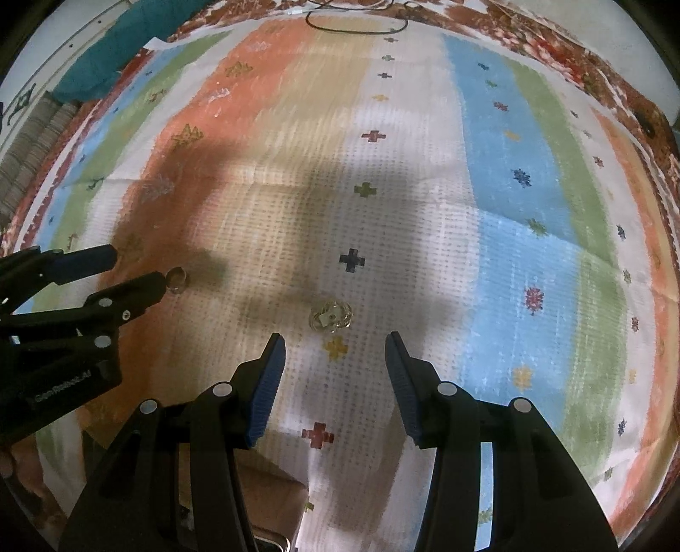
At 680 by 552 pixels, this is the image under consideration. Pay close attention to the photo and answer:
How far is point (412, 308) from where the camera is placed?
0.157 metres

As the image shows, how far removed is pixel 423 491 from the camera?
119 millimetres

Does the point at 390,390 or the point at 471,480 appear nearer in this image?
the point at 471,480

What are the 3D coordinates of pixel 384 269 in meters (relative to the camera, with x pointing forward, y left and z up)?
(0.165, -0.029, 0.005)

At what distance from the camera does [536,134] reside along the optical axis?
203 mm

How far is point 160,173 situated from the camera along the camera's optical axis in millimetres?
196

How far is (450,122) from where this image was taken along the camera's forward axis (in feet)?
0.662

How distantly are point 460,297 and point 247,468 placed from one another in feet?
0.604

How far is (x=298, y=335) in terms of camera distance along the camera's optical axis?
0.157 meters

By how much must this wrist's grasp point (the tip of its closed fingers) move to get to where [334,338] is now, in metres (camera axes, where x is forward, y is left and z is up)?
(0.026, 0.004, 0.000)

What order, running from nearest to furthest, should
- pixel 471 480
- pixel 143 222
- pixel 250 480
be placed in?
pixel 471 480
pixel 250 480
pixel 143 222

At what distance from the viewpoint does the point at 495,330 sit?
150 mm

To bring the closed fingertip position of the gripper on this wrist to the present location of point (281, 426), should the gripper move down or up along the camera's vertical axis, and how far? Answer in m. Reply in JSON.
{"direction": "down", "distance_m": 0.057}

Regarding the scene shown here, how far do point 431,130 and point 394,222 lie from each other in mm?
109

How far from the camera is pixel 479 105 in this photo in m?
0.212

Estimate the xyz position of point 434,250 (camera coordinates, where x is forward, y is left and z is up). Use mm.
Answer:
(165, -63, 18)

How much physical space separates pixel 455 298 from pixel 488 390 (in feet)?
0.219

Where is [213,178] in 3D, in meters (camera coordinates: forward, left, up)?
(0.192, 0.106, 0.084)

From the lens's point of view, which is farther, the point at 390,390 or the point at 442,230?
the point at 442,230

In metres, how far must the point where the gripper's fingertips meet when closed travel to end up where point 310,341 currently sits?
0.033

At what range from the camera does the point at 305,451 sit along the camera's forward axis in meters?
0.137

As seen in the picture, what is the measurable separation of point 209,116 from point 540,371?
0.382 metres

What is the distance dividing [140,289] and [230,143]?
0.536 feet

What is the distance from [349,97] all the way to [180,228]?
0.198 metres

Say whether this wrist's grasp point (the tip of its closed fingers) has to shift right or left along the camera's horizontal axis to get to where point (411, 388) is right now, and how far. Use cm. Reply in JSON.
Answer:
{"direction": "right", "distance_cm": 2.4}

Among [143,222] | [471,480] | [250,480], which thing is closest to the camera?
[471,480]

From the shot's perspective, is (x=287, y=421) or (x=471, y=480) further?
(x=287, y=421)
